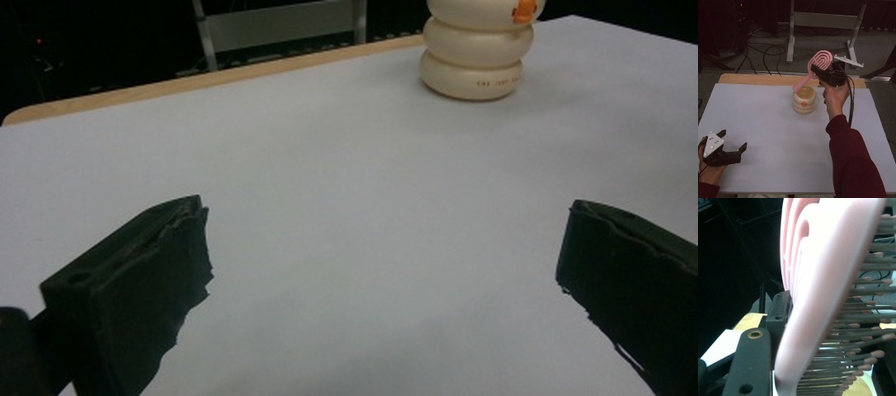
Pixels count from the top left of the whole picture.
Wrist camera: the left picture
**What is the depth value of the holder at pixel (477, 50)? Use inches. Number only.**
12.4

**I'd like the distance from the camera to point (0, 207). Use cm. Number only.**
23.6

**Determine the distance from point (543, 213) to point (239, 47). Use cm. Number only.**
171.3

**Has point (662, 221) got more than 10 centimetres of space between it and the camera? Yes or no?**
Yes

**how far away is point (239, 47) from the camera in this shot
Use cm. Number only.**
165.2

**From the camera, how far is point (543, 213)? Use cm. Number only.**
22.8

